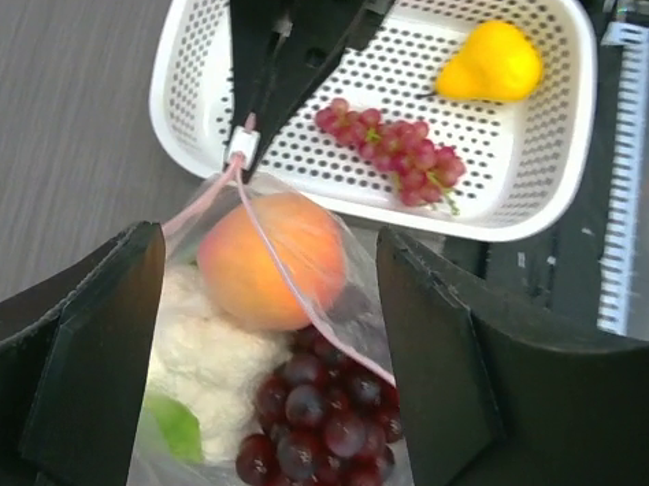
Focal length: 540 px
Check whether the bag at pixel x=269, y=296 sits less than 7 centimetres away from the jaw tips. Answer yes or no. no
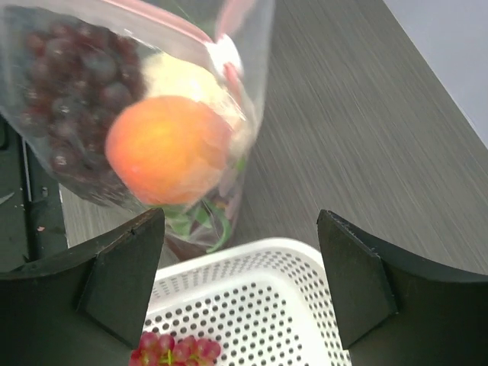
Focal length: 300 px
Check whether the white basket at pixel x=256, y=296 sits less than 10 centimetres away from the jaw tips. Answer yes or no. no
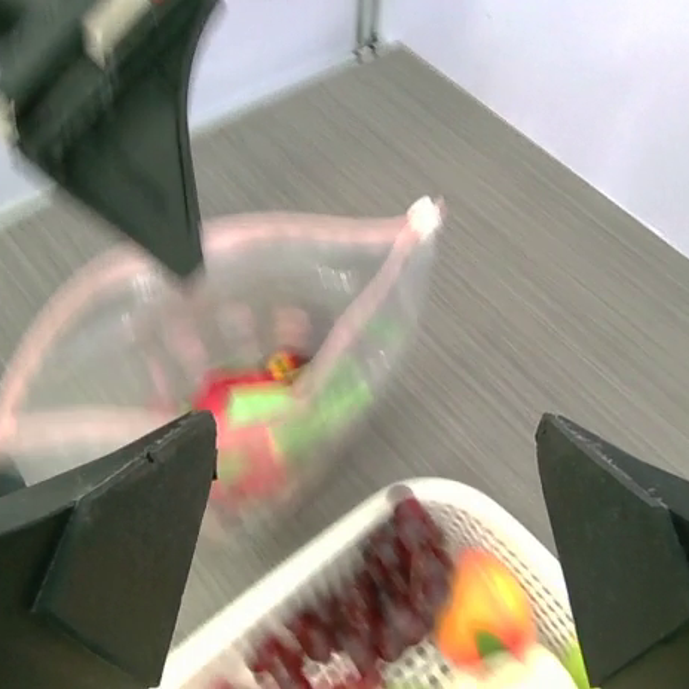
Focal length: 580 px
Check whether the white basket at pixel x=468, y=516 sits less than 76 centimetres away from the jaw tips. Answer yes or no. yes
